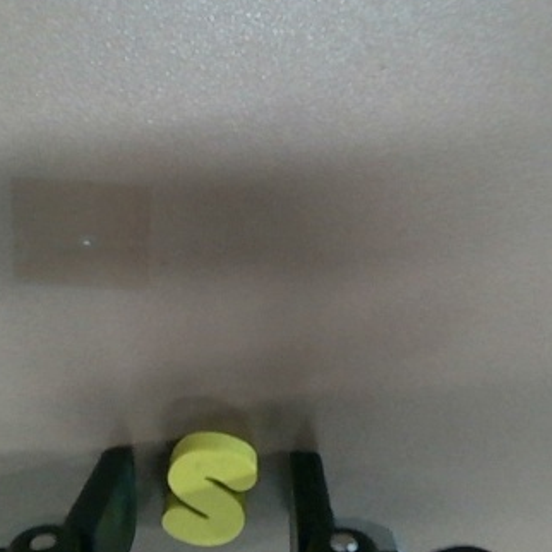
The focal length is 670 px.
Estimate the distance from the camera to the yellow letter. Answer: 14.7 cm
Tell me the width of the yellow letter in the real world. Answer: 1.7 cm
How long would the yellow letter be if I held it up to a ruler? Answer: 2.6 cm
